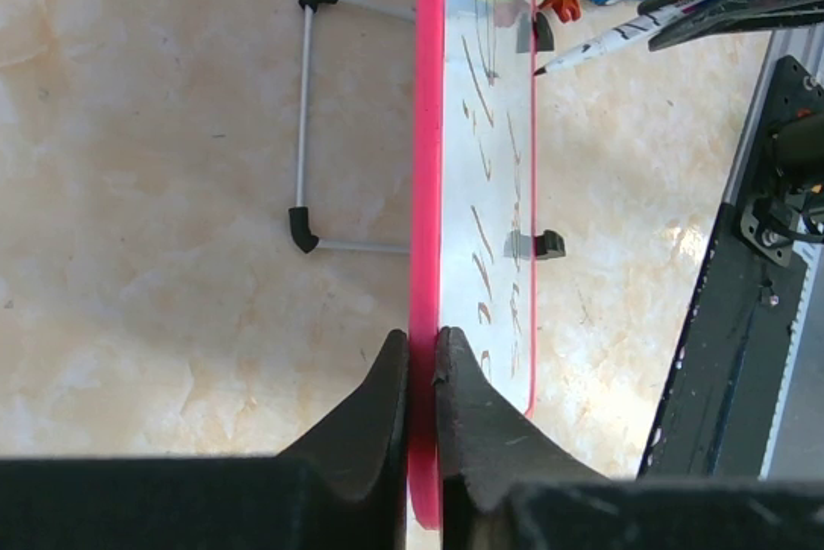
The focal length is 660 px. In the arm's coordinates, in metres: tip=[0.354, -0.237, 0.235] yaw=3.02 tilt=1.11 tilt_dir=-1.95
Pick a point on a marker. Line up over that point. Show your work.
Marker: at (650, 23)
Going straight down, the gripper lands at: (238, 363)
Gap right in the picture: about 0.149 m
Gap up in the picture: about 0.153 m
Picture right, in the arm's axes = (cos(yaw), sin(yaw)) = (cos(3.02), sin(3.02)) = (-0.993, 0.121)
Picture up, in the arm's axes = (-sin(yaw), cos(yaw)) = (-0.121, -0.993)
Move = gap right * picture right + gap up * picture up = 0.149 * (-0.993, 0.121) + 0.153 * (-0.121, -0.993) = (-0.166, -0.134) m
Goal = tip + move = (0.354, -0.237) + (-0.166, -0.134) = (0.188, -0.371) m
Distance to move = sqrt((-0.166)^2 + (-0.134)^2) = 0.213 m
Lined up already (within 0.02 m)? 0.213 >= 0.02, so no
